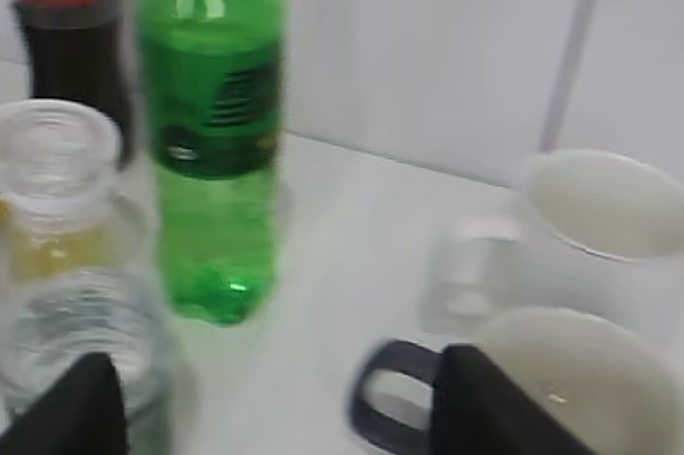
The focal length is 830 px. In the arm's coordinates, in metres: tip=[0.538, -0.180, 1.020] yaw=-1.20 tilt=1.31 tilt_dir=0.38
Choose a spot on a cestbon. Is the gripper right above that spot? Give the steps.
Cestbon: at (75, 306)
Spot straight below the gripper: below the image
Error right in the image ≈ -0.058 m
Error up in the image ≈ 0.097 m
Image right, in the arm's axes = (cos(yaw), sin(yaw)) = (cos(-1.20), sin(-1.20)) = (0.362, -0.932)
Image up, in the arm's axes = (-sin(yaw), cos(yaw)) = (0.932, 0.362)
Move = error right × image right + error up × image up = -0.058 × (0.362, -0.932) + 0.097 × (0.932, 0.362) = (0.069, 0.089) m
Goal = tip + move = (0.538, -0.180) + (0.069, 0.089) = (0.607, -0.091) m
Length of the move = √(0.069² + 0.089²) = 0.113 m
Lined up (within 0.02 m)? 0.113 ≥ 0.02, so no
